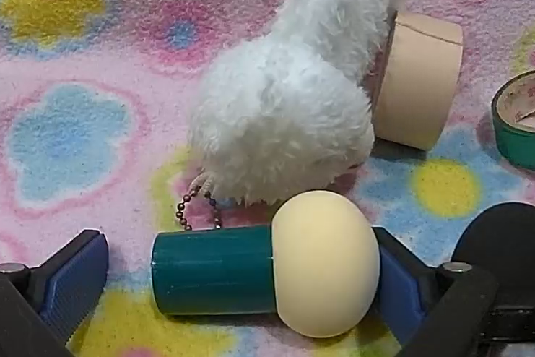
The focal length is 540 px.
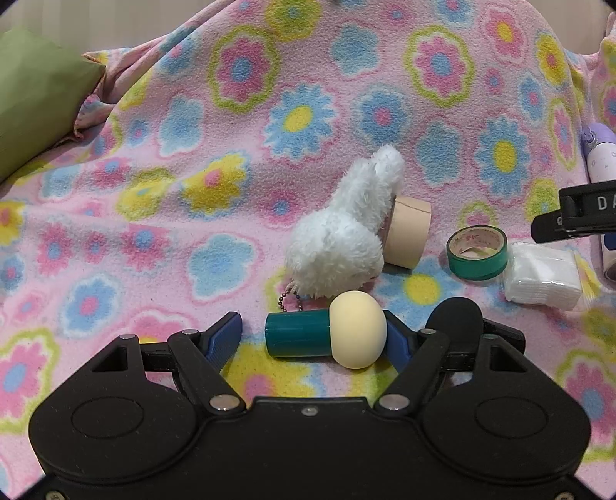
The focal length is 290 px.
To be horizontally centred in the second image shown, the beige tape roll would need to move left.
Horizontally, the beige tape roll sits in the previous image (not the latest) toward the right.
